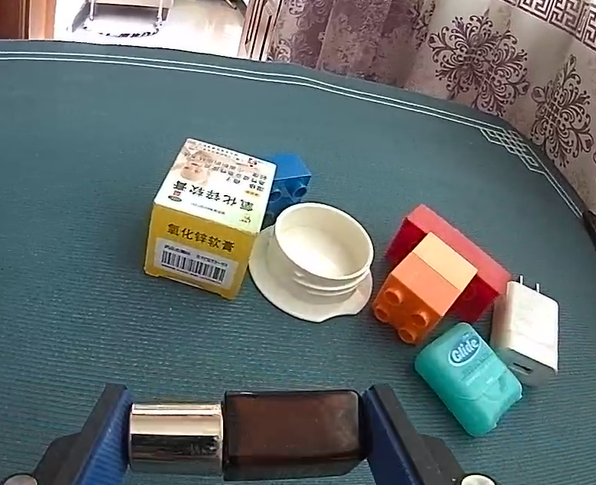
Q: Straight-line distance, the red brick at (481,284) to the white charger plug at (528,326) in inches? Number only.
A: 1.4
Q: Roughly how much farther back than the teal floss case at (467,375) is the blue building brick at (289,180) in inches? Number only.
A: 1.6
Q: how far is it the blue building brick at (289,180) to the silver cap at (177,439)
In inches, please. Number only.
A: 6.3
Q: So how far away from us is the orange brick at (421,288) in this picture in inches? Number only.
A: 8.2
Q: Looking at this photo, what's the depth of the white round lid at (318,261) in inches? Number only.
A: 8.7
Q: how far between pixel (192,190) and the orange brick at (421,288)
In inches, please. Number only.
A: 4.3
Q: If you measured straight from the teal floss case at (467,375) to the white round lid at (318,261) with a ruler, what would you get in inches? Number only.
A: 3.5
